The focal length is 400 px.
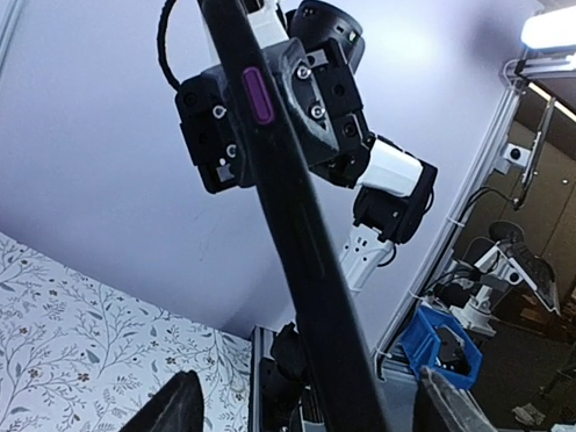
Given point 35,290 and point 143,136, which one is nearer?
point 35,290

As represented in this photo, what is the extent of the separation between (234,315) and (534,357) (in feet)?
12.96

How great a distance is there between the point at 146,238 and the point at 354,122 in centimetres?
64.9

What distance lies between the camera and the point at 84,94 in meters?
0.68

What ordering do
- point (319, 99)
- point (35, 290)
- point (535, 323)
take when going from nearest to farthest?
point (319, 99), point (35, 290), point (535, 323)

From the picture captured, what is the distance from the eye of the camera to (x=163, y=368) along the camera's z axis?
0.60 m

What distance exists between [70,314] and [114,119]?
371 mm

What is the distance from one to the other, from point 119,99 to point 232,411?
1.940 feet

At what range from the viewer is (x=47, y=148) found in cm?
70.7

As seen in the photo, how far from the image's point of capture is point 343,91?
8.51 inches

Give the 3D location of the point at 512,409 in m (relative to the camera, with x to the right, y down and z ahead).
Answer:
(1.624, 1.454, 2.358)

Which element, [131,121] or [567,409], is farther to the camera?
[567,409]

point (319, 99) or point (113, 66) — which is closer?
point (319, 99)

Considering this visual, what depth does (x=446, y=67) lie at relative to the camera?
0.70 metres

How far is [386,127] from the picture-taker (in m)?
0.73

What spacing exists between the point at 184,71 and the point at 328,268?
0.69 metres

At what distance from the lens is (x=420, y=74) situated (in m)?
0.71

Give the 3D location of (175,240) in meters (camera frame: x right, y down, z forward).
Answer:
(-0.224, 0.051, 0.772)

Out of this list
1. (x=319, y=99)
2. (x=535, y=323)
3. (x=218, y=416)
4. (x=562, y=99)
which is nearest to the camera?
(x=319, y=99)

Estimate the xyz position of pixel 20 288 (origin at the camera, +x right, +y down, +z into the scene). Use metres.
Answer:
(-0.474, 0.134, 0.587)

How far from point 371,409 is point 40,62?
86.1cm

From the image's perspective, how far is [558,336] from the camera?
3.84m

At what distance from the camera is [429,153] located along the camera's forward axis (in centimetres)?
75.3
